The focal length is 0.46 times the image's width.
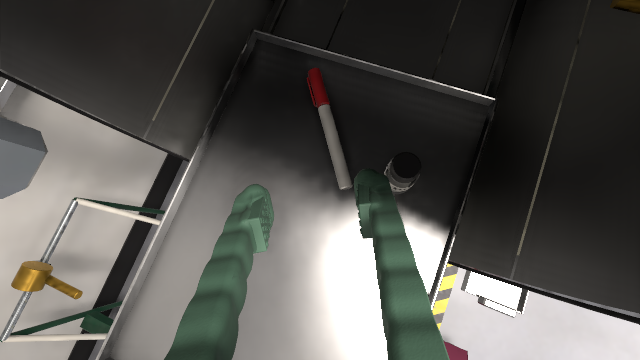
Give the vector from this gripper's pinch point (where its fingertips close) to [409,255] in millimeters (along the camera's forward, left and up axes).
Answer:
(-77, -32, -13)

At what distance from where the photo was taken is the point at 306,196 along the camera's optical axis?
307mm

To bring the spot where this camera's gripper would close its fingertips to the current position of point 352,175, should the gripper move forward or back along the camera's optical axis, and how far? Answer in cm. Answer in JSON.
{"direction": "forward", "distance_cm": 13.3}

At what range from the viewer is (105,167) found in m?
1.131

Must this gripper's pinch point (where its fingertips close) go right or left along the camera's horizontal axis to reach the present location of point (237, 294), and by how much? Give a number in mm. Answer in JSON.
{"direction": "left", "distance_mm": 24}

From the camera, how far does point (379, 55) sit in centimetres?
42.2

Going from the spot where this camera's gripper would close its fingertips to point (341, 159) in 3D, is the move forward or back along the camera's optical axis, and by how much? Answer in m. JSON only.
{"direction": "forward", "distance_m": 0.125}

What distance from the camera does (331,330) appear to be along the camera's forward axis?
0.916 ft

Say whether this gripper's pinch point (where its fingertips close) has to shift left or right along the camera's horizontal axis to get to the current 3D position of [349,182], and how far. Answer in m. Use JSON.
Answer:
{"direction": "right", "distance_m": 0.032}

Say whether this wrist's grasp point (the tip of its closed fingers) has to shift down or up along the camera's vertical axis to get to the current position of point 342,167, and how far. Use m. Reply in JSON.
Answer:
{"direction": "up", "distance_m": 0.023}

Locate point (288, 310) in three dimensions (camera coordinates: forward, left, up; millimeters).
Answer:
(287, 30, -123)

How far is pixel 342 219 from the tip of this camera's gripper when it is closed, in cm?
13.1

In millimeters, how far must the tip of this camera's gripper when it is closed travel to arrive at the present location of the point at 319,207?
132

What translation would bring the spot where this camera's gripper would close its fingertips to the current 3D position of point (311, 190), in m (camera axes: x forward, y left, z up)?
(0.135, 0.005, 0.000)

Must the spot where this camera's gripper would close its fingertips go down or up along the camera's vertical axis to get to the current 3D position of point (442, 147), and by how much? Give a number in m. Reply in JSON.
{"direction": "up", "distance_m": 0.043}

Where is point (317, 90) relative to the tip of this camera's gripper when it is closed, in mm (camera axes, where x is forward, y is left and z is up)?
(142, -1, 103)

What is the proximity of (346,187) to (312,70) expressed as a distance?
0.426 ft

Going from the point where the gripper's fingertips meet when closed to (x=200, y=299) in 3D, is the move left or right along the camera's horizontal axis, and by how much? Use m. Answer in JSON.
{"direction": "left", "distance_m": 0.032}
